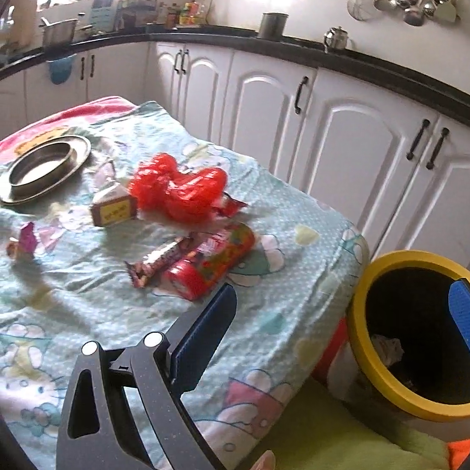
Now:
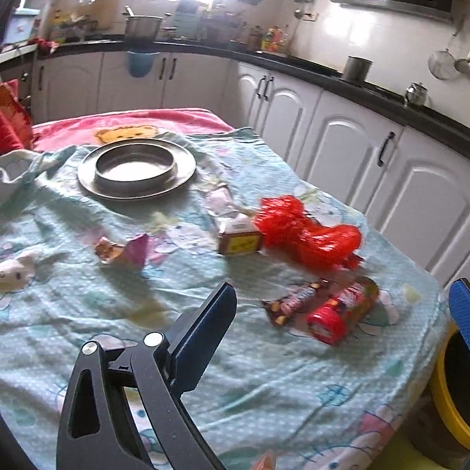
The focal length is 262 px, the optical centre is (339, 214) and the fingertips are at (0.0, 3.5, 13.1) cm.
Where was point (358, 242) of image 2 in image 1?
[223, 183]
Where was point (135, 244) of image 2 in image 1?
[25, 235]
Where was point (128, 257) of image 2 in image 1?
[24, 248]
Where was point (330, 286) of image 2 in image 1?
[195, 237]
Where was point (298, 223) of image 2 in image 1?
[164, 178]
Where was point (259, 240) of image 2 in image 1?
[132, 204]
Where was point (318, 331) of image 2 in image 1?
[179, 288]
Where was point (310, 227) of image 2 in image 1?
[177, 180]
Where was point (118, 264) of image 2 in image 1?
[20, 258]
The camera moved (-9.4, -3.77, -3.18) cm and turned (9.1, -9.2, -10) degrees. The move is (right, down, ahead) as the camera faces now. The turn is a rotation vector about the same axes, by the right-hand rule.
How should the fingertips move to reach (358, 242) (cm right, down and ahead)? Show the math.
In image 1: (223, 183)
Lens distortion: too large to triangulate
Depth by eye ≈ 29.0 cm
Right of the camera = (x - centre x) × depth / focal length = (358 - 339) × 29.0 / 262 = 2.1 cm
Down from the camera = (y - centre y) × depth / focal length = (242 - 214) × 29.0 / 262 = 3.1 cm
Offset = (right, down, depth) - fingertips = (2.1, 3.1, 29.0) - (0.0, 3.5, 13.1) = (2.1, -0.4, 15.9) cm
Between the fingers? no
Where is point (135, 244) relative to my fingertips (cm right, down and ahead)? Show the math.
In image 1: (25, 235)
Lens distortion: too large to triangulate
Depth by eye ≈ 17.2 cm
Right of the camera ≈ -17.3 cm
Down from the camera ≈ 2.6 cm
Offset = (right, down, depth) - fingertips = (-17.3, 2.6, 17.2) - (0.0, 3.5, 13.1) = (-17.3, -0.9, 4.1) cm
Between the fingers? no
